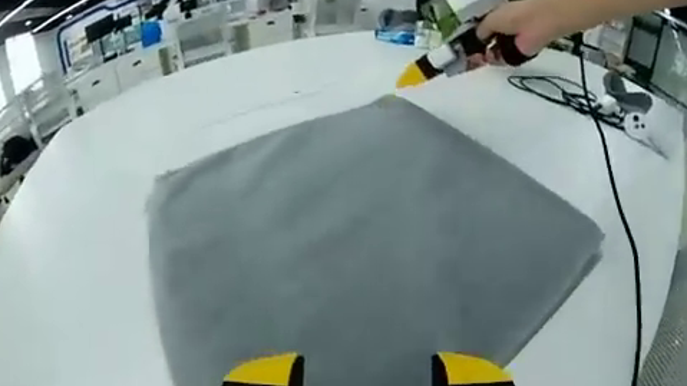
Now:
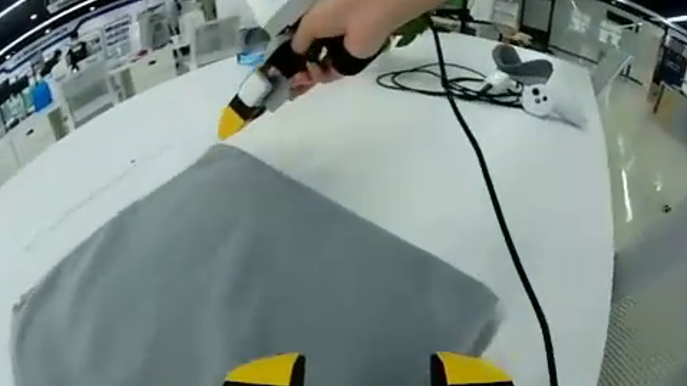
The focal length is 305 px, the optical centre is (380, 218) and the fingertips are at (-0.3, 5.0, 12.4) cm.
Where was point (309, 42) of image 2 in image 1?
[488, 33]
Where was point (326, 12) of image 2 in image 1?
[506, 15]
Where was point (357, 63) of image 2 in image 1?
[521, 58]
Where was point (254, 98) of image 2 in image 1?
[441, 62]
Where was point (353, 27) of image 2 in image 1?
[525, 31]
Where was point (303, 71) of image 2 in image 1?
[481, 52]
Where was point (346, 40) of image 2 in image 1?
[517, 39]
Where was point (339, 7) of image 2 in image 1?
[517, 15]
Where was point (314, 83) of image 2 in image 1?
[485, 64]
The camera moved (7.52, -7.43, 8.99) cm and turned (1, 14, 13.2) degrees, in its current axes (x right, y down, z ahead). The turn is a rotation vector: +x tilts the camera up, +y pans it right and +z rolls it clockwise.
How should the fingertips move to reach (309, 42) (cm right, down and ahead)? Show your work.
Same point in image 1: (488, 33)
Lens distortion: too large to triangulate
Estimated depth ≈ 22.2 cm
Right of the camera ≈ -6.0 cm
Down from the camera ≈ -14.9 cm
Offset = (right, down, depth) − fingertips = (-6.0, -14.9, 22.2) − (-0.3, 5.0, 12.4) = (-5.7, -19.9, 9.8) cm
Between the fingers? no
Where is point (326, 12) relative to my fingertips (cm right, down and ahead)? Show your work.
Same point in image 1: (506, 15)
Lens distortion: too large to triangulate
Estimated depth ≈ 19.4 cm
Right of the camera ≈ -4.2 cm
Down from the camera ≈ -16.0 cm
Offset = (right, down, depth) − fingertips = (-4.2, -16.0, 19.4) − (-0.3, 5.0, 12.4) = (-3.9, -21.0, 7.0) cm
Between the fingers? no
